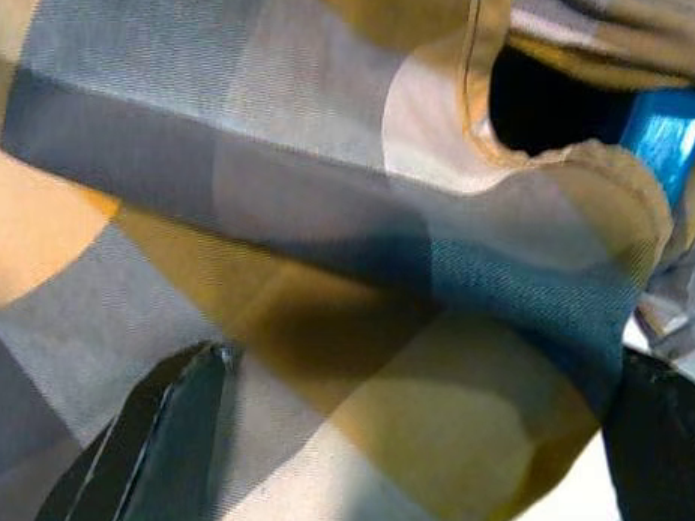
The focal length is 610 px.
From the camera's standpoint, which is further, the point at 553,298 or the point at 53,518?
the point at 553,298

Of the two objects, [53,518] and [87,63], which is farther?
[87,63]

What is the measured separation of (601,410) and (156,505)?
69 millimetres

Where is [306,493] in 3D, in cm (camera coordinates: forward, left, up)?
(11.5, 0.8, -4.4)

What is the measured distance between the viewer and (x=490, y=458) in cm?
10.9

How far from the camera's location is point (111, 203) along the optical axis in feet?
0.404

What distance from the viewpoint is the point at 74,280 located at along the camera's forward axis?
0.122m

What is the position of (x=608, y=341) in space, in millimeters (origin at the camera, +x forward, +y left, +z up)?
(100, -44, -14)

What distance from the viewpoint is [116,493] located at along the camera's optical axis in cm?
7.3

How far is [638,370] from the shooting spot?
9.6 cm

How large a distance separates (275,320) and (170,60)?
5.1 cm

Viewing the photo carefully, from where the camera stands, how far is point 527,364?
11.0 centimetres

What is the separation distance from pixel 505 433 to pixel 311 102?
72mm

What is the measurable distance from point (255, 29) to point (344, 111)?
22 mm

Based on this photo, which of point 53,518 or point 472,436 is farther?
point 472,436

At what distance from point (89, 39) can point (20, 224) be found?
0.039 metres

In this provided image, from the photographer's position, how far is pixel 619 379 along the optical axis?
9.7 centimetres

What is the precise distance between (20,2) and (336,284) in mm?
74

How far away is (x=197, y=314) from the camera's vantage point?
4.78 inches

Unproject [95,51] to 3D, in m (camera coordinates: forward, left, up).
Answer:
(0.111, 0.044, 0.037)

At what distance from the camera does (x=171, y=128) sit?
0.374 feet
